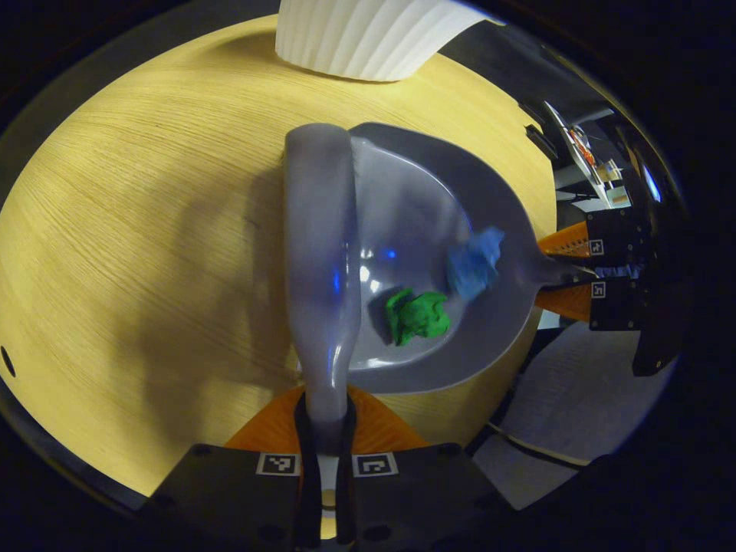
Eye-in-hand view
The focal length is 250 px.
(1) Does the point at x=225, y=248 lie farther from the camera than the point at x=445, y=136? Reply YES or NO.
Solution: NO
(2) Please give distance of the point at x=225, y=248 from the point at x=366, y=257. Measure in mm.
Solution: 108 mm
(3) please estimate depth for the point at x=152, y=244
Measure in mm.
Solution: 134 mm
(4) What is the Euclidean distance between the point at x=151, y=146 and the point at x=389, y=303 in mm?
Solution: 274 mm
(5) What's the z-distance of the point at x=169, y=437 from the camera in mm?
Solution: 123 mm
(6) Give me the depth of the point at x=151, y=146. Measure in mm.
Solution: 127 mm
(7) So how far away from us is the point at x=366, y=257 in this picture in mm?
Solution: 197 mm
